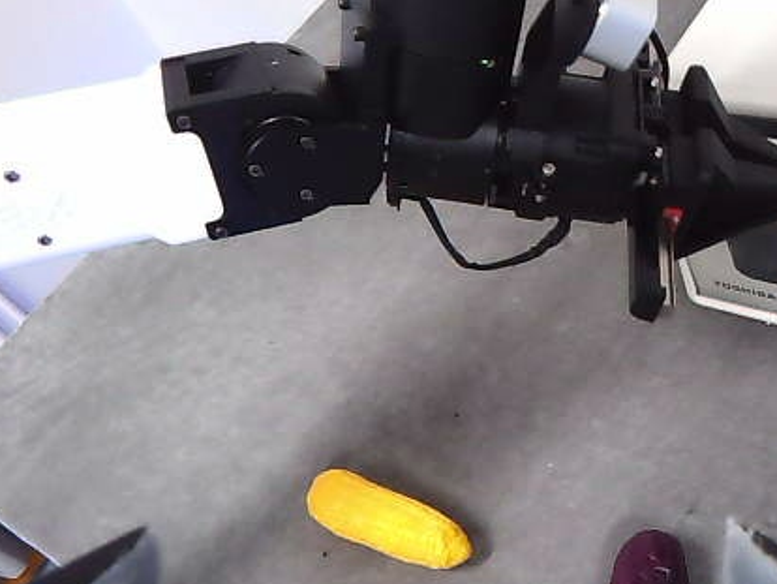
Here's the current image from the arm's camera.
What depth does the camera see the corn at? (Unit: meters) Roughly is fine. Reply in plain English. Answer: 0.57m from the camera.
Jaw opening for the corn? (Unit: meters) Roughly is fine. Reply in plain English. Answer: I'd estimate 0.04m.
